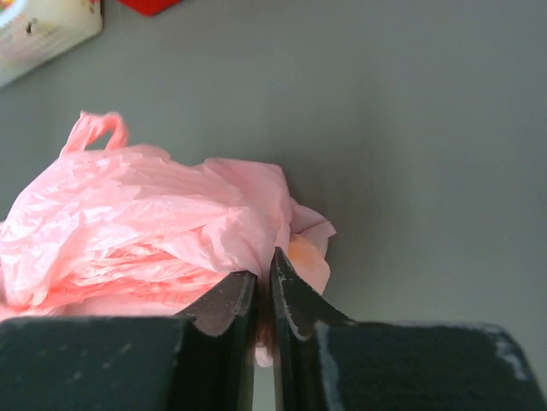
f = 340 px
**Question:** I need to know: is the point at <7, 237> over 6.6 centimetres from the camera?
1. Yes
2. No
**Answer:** 1

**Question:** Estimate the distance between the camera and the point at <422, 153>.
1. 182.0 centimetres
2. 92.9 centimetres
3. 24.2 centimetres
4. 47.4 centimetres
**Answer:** 3

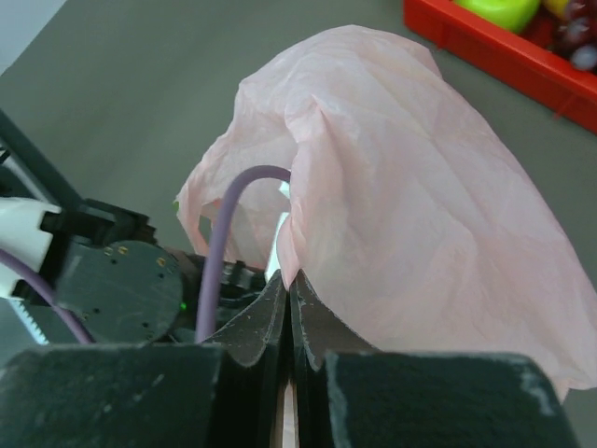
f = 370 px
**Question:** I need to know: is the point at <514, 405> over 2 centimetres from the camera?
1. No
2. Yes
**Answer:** 2

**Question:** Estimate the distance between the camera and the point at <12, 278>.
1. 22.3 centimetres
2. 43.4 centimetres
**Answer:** 1

